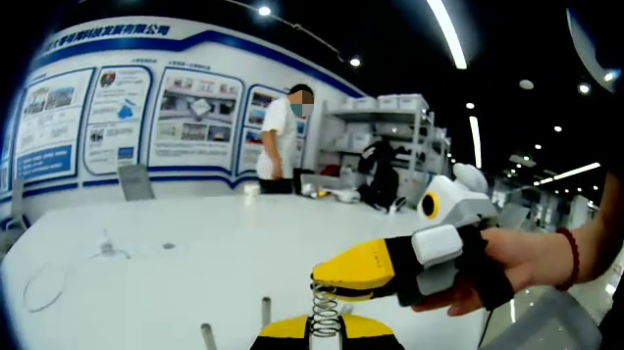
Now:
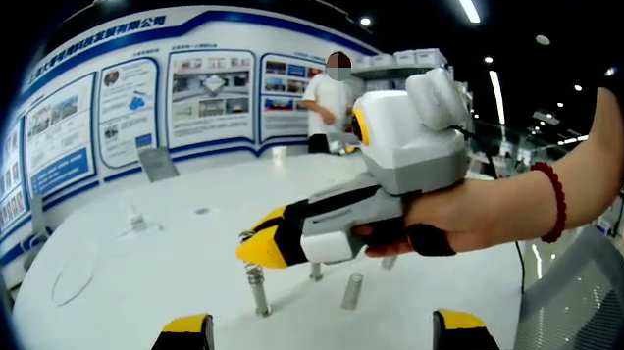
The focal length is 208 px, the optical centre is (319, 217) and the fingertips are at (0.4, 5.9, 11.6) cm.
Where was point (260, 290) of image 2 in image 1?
[210, 338]
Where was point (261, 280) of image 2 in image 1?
[211, 328]
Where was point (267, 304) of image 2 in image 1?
out of view
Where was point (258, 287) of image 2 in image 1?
[208, 335]
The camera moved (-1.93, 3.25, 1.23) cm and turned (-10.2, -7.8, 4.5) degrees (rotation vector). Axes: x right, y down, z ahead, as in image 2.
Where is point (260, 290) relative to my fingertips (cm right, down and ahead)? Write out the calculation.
In image 1: (210, 338)
Lens distortion: too large to triangulate
Depth by eye: about 18.4 cm
Right of the camera: about -5.6 cm
Down from the camera: about 7.0 cm
Offset = (right, down, depth) - fingertips = (-5.6, 7.0, 18.4) - (0.4, 5.9, 11.6) = (-6.0, 1.1, 6.8) cm
Between the fingers? no
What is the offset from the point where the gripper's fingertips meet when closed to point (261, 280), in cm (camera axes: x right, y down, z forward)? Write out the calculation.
In image 1: (211, 328)
Lens distortion: too large to triangulate
Depth by eye: about 18.1 cm
Right of the camera: about -5.4 cm
Down from the camera: about 5.9 cm
Offset = (right, down, depth) - fingertips = (-5.4, 5.9, 18.1) - (0.4, 5.9, 11.6) = (-5.8, 0.0, 6.5) cm
Between the fingers? no
